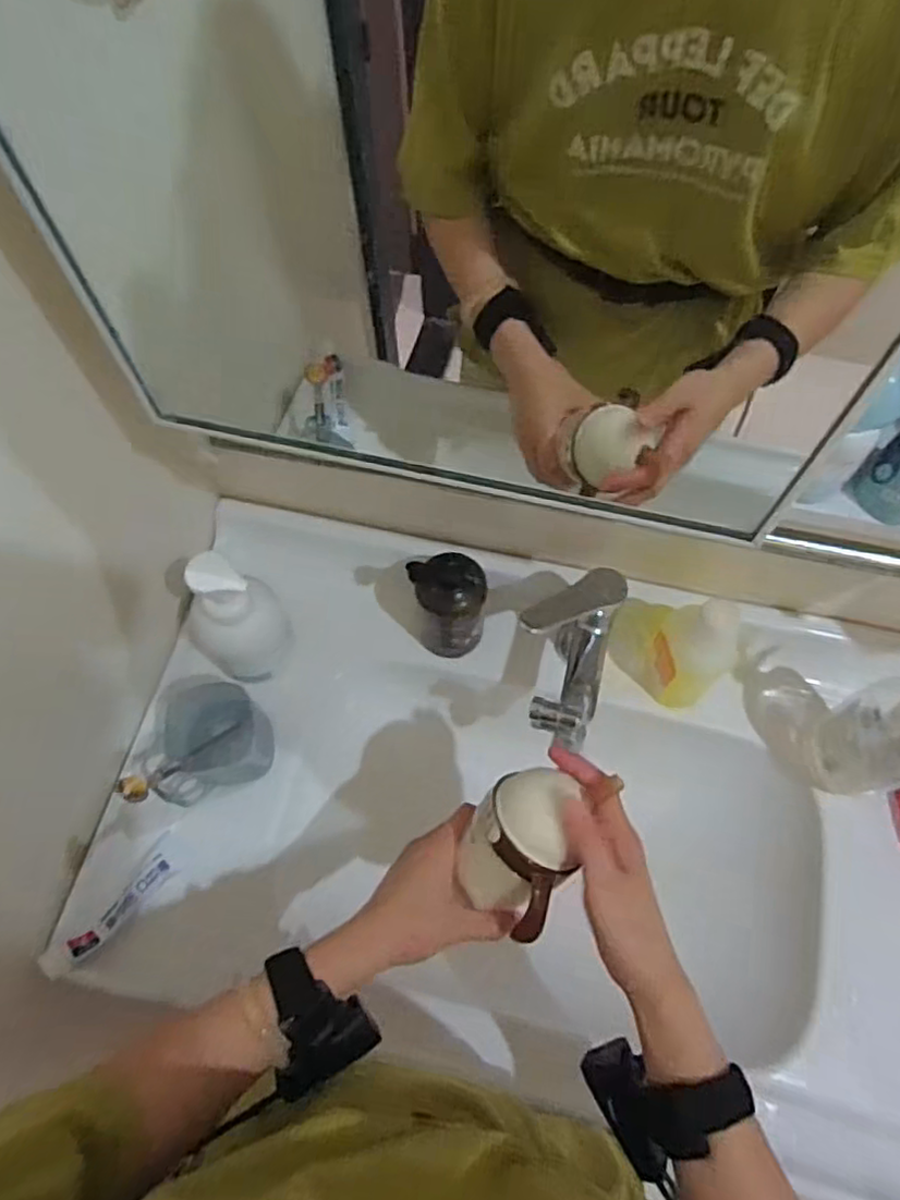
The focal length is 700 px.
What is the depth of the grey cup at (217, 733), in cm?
64.7
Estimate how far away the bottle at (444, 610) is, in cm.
66.4
